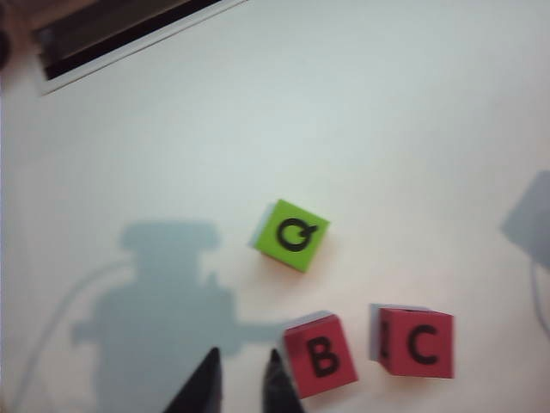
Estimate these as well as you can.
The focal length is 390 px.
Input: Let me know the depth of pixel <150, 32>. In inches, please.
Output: 17.6 in, roughly.
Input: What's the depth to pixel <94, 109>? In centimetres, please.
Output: Roughly 43.3 cm from the viewpoint.
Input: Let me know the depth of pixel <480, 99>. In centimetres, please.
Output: Somewhere near 41.0 cm.
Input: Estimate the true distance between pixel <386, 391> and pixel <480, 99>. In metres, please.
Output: My estimate is 0.308 m.
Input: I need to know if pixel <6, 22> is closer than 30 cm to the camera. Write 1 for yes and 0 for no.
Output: 0
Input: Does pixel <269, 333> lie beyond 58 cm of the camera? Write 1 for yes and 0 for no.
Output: 0
